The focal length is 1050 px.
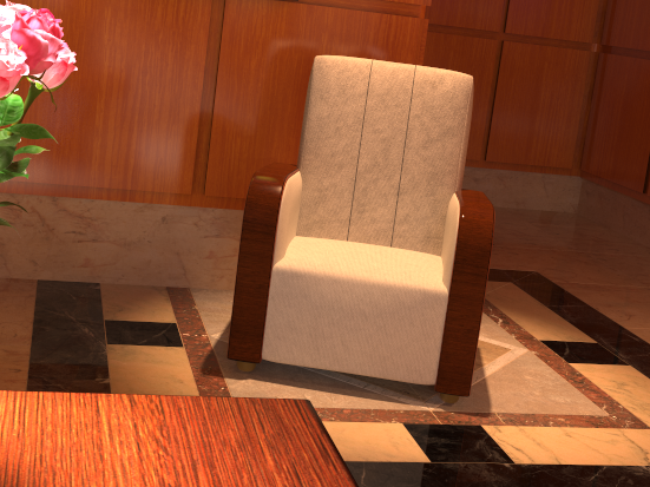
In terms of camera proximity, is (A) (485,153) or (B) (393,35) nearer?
(B) (393,35)

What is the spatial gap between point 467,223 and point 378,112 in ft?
1.87

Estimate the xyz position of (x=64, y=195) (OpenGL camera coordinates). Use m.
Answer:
(-0.95, 0.18, -3.80)

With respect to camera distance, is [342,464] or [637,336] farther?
[637,336]

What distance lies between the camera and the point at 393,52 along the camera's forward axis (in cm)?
394

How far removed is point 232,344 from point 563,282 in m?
2.20

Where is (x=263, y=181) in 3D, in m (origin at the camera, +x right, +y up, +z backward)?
(-0.18, 0.19, -3.13)

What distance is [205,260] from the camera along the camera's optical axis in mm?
4009

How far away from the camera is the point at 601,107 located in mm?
6462

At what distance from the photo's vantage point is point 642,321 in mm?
4386

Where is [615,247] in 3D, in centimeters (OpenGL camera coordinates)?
(161, -2, -586)

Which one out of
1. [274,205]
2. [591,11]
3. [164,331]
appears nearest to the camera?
[274,205]

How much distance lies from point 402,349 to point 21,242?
1.55 m

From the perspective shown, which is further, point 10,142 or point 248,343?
point 248,343

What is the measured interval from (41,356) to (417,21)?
73.2 inches

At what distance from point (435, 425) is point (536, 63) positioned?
3919 mm

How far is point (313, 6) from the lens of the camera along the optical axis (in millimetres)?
3826

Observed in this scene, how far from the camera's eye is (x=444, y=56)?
247 inches

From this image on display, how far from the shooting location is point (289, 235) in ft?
10.9

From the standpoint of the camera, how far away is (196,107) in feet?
12.5

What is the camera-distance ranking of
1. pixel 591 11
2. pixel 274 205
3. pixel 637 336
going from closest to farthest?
pixel 274 205 → pixel 637 336 → pixel 591 11

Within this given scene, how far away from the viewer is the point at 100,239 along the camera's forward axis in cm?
389

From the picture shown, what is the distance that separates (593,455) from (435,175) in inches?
40.1
